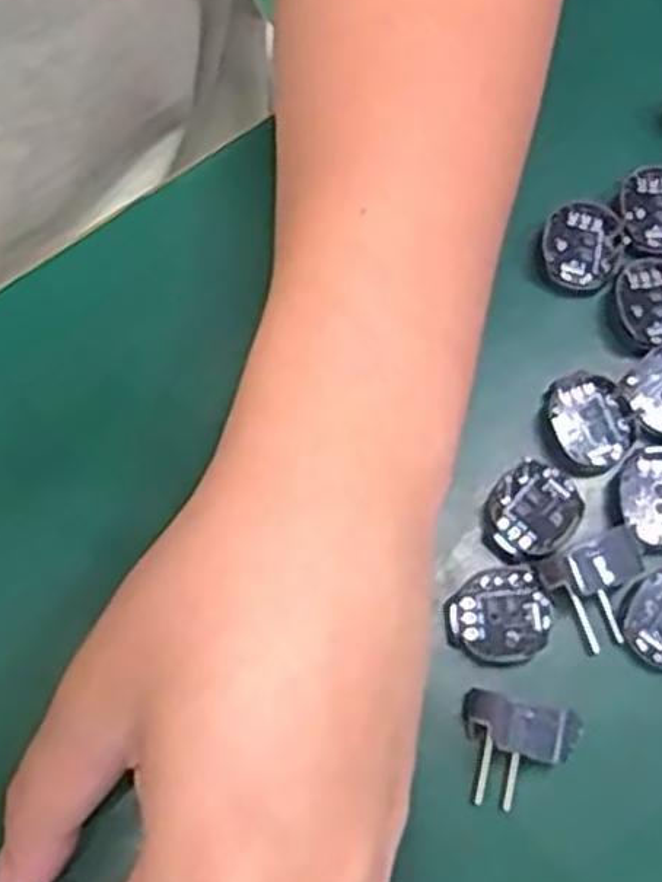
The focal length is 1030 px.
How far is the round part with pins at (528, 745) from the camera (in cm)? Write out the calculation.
Endpoints: (505, 695), (505, 813)
Actual span ≈ 3.1 cm
Span in pixels = 813 − 695 = 118 px
Depth = focal length × actual span ÷ span in pixels = 1030 × 3.1 ÷ 118 = 27.1 cm
